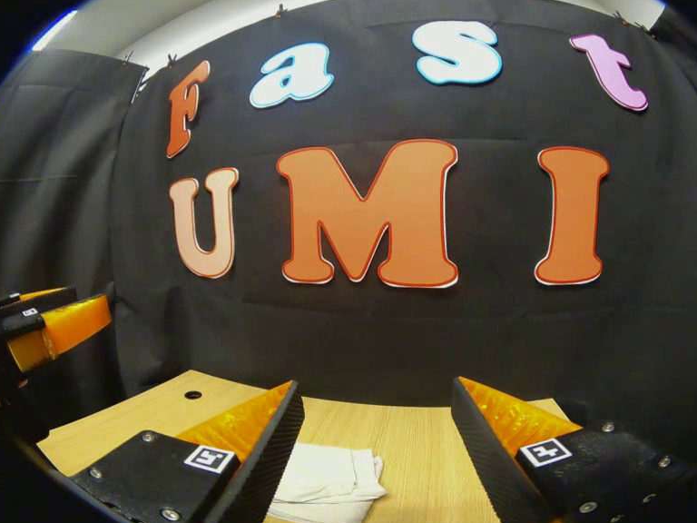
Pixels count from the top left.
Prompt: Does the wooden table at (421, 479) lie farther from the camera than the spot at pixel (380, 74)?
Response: no

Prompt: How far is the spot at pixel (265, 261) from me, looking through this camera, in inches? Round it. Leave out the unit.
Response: 26

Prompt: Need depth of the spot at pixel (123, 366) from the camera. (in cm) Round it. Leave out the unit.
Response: 86

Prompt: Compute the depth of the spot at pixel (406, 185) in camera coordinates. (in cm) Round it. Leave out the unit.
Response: 51

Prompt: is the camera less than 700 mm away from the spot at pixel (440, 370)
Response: yes

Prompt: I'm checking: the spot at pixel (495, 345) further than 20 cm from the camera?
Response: yes

